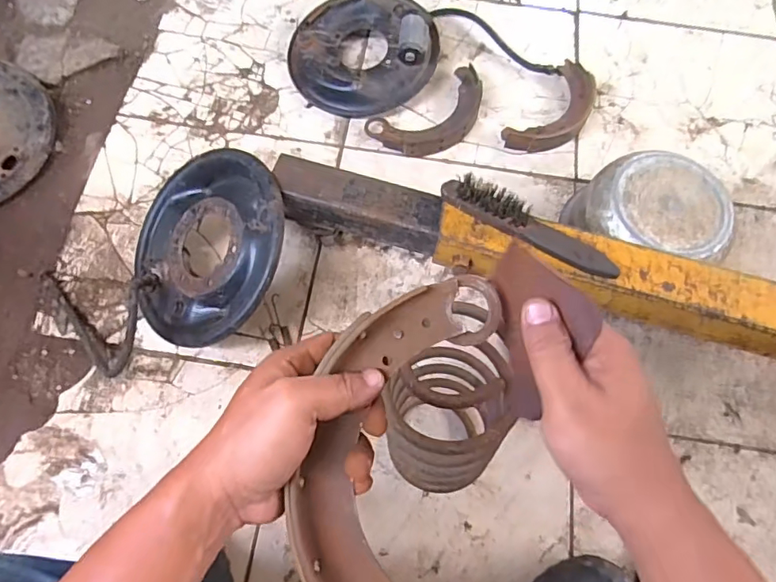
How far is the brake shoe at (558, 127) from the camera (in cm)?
91.8
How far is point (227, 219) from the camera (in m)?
0.702
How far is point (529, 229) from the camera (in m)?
0.630
